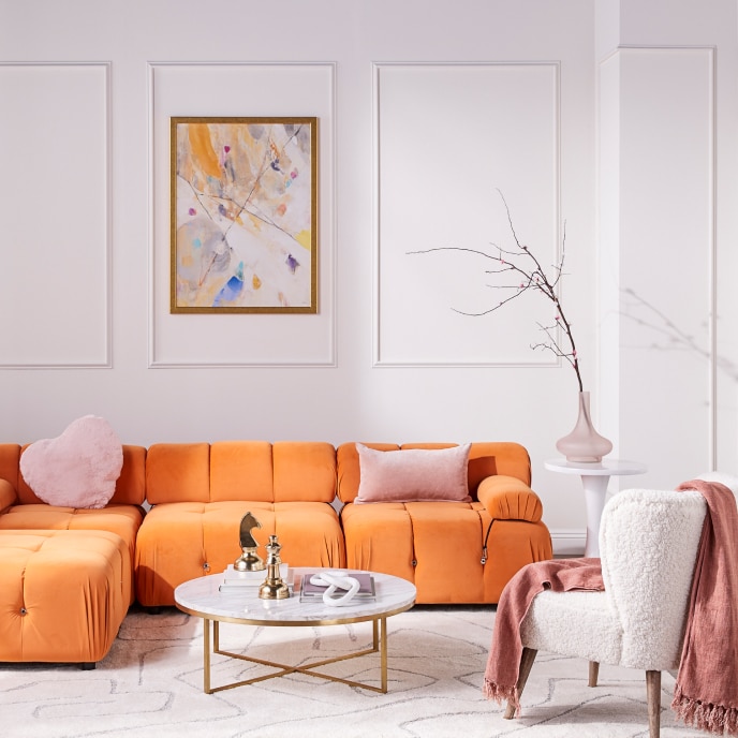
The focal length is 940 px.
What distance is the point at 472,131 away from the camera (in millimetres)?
5551

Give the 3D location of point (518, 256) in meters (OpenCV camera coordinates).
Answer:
(0.88, -0.66, 5.55)

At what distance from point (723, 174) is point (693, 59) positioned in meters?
0.66

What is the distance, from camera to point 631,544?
8.96ft

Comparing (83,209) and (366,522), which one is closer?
(366,522)

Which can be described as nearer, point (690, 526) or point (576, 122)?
point (690, 526)

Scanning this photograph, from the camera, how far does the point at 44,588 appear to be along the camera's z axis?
3418 millimetres

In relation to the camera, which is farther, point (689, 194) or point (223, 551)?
point (689, 194)

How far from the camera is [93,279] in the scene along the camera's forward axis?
18.0 feet

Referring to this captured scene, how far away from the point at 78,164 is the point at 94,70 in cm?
55

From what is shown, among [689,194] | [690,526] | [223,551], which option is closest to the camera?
[690,526]

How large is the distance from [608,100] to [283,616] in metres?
3.72

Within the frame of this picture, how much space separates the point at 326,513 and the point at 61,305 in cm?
212

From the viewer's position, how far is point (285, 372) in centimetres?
552

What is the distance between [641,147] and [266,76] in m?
2.19

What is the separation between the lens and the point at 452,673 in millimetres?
3420

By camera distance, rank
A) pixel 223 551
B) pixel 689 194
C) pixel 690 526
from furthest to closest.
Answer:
1. pixel 689 194
2. pixel 223 551
3. pixel 690 526

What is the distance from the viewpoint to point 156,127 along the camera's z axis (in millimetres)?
5488

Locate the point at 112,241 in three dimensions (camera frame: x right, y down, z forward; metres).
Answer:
(-1.49, -0.74, 5.49)

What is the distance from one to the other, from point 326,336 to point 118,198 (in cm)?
145

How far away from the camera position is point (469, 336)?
5.55m

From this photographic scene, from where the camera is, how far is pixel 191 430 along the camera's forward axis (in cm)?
550

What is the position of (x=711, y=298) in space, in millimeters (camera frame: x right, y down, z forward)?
(1927, -395, 5305)
